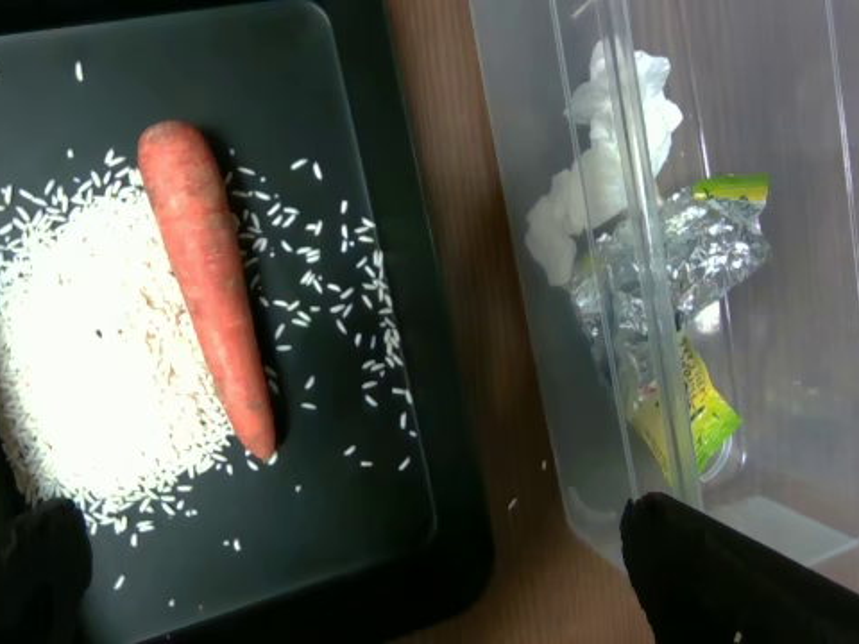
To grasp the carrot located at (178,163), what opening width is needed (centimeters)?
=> approx. 2.2 centimetres
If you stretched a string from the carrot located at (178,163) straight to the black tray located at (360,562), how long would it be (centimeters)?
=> approx. 19.0 centimetres
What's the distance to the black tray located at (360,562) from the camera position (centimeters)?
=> approx. 26.7 centimetres
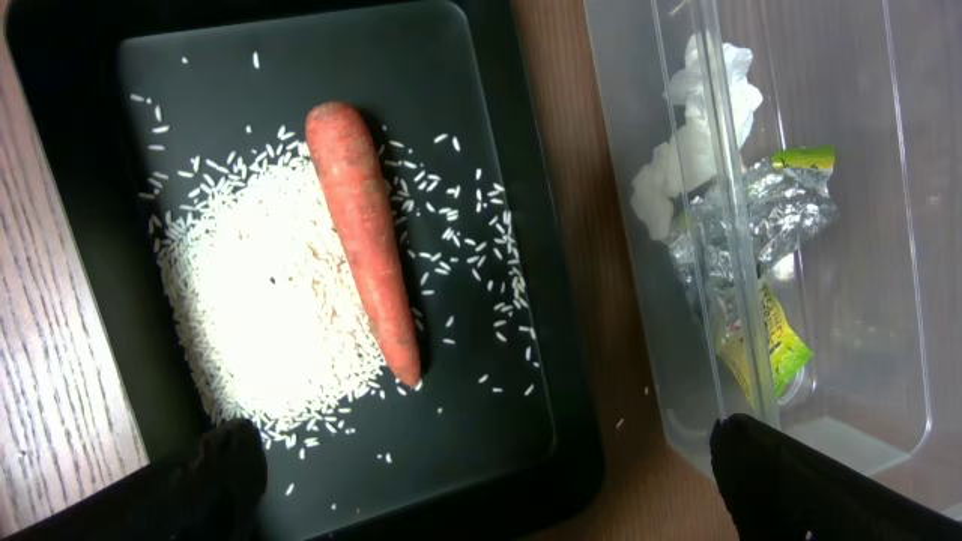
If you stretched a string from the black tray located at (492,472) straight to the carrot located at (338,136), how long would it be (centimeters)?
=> approx. 19.0 centimetres
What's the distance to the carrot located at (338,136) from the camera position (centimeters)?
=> approx. 21.5 centimetres
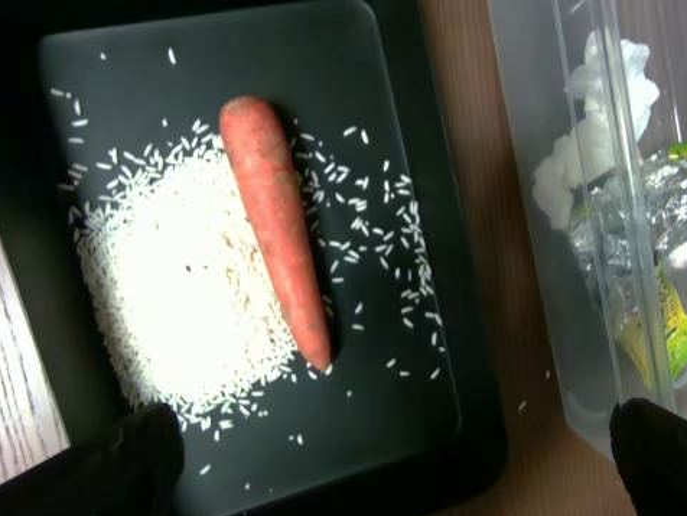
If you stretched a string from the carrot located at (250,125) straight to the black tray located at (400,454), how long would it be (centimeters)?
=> approx. 19.3 centimetres
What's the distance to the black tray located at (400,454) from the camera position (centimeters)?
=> approx. 26.7 centimetres
